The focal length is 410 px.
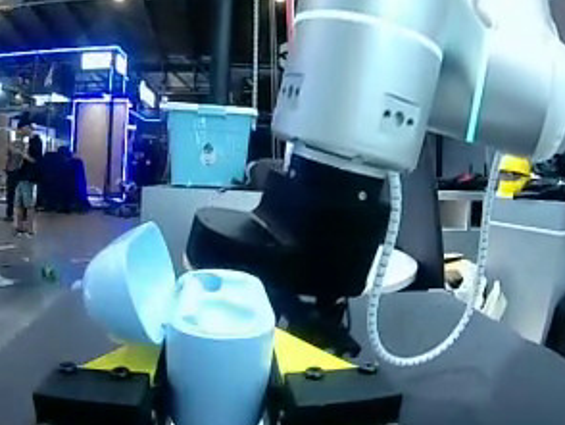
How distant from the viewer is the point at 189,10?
5735mm

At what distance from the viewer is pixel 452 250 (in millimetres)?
2312

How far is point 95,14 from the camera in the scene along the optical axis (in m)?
5.525

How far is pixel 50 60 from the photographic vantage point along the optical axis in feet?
16.734

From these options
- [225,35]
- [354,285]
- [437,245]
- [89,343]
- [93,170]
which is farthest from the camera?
[93,170]

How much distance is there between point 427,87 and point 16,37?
24.075ft

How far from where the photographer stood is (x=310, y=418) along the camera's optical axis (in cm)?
7.6

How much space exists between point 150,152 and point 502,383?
5.165 metres

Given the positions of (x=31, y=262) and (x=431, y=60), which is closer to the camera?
(x=431, y=60)

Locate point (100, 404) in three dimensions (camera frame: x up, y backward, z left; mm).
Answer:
(-39, -68, 34)

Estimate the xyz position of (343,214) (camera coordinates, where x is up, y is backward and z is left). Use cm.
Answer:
(-0.1, -23.2, -3.5)

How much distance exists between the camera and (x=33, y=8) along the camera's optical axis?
5.262 m

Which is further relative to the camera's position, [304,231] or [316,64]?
[304,231]

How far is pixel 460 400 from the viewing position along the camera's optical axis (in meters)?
0.345

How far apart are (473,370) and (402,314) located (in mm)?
205

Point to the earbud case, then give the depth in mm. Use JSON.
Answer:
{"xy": [218, 352], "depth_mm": 84}

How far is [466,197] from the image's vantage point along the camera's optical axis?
2.597m

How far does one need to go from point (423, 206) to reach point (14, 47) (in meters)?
6.965
